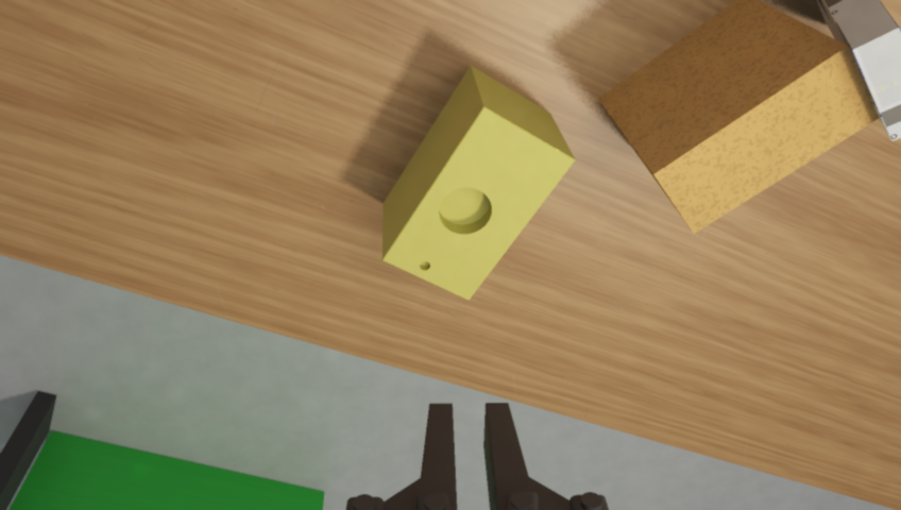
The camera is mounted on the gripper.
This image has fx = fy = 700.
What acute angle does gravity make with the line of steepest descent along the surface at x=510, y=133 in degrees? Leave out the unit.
90
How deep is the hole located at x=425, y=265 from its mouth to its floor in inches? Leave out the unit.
0.2
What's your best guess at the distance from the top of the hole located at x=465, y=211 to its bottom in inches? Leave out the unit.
0.4
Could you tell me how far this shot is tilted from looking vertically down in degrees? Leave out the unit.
33
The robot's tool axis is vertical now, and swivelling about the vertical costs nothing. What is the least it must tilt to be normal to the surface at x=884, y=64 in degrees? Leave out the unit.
17
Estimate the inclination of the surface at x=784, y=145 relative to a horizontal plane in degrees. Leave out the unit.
0
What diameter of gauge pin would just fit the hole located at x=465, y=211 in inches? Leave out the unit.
1.2
